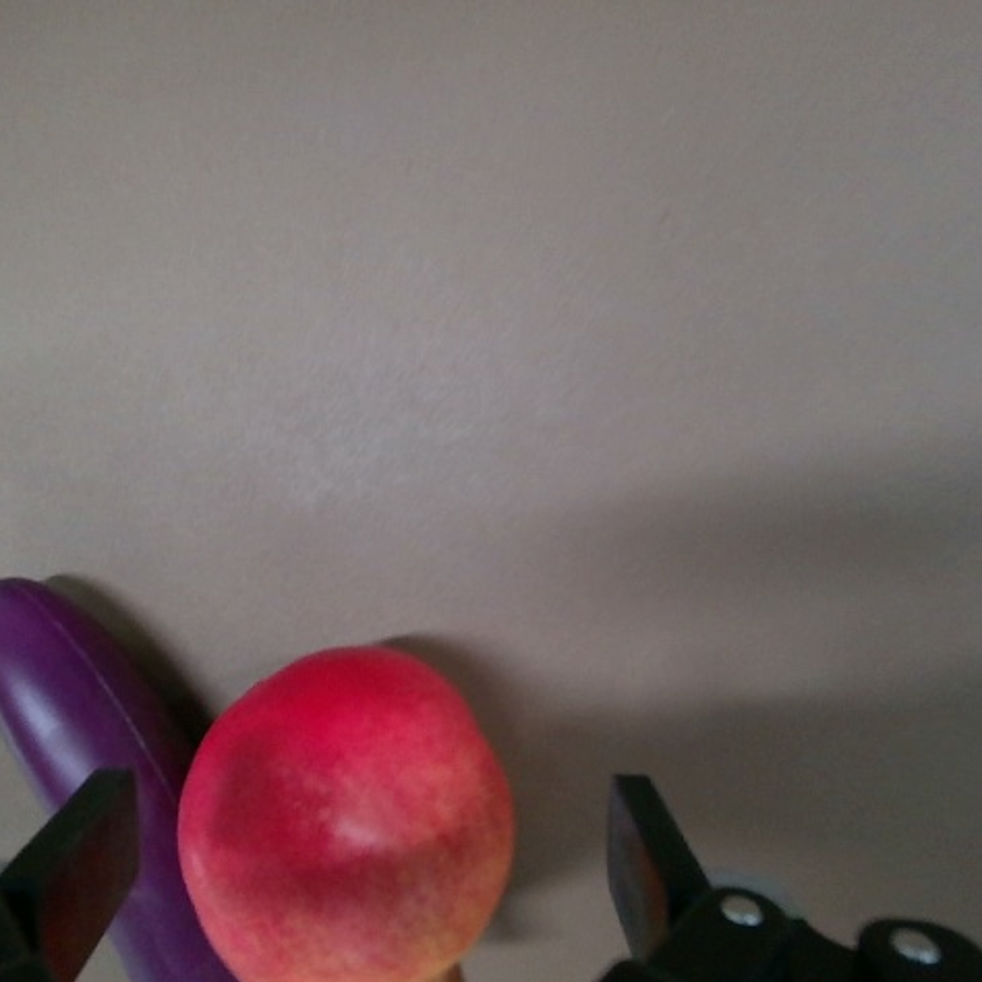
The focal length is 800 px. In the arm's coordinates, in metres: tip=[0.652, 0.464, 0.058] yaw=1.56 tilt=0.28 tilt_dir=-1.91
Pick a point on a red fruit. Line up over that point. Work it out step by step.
Red fruit: at (347, 817)
Spot straight below the gripper: (379, 792)
Gap right in the picture ~ -0.005 m
Gap up in the picture ~ -0.004 m
Picture right, in the arm's axes = (cos(yaw), sin(yaw)) = (cos(1.56), sin(1.56)) = (0.011, 1.000)
Picture up, in the arm's axes = (-sin(yaw), cos(yaw)) = (-1.000, 0.011)
Move = gap right * picture right + gap up * picture up = -0.005 * (0.011, 1.000) + (-0.004) * (-1.000, 0.011) = (0.004, -0.005) m
Target = tip + move = (0.652, 0.464) + (0.004, -0.005) = (0.656, 0.459) m
Distance to move = sqrt(0.004**2 + (-0.005)**2) = 0.006 m
Lined up already (within 0.02 m)? 0.006 < 0.02, so yes
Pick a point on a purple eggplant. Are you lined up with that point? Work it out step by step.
Purple eggplant: at (75, 709)
Spot straight below the gripper: (379, 792)
Gap right in the picture ~ -0.095 m
Gap up in the picture ~ 0.003 m
Picture right, in the arm's axes = (cos(yaw), sin(yaw)) = (cos(1.56), sin(1.56)) = (0.011, 1.000)
Picture up, in the arm's axes = (-sin(yaw), cos(yaw)) = (-1.000, 0.011)
Move = gap right * picture right + gap up * picture up = -0.095 * (0.011, 1.000) + 0.003 * (-1.000, 0.011) = (-0.004, -0.095) m
Target = tip + move = (0.652, 0.464) + (-0.004, -0.095) = (0.648, 0.369) m
Distance to move = sqrt((-0.004)**2 + (-0.095)**2) = 0.095 m
Lined up (within 0.02 m)? 0.095 >= 0.02, so no
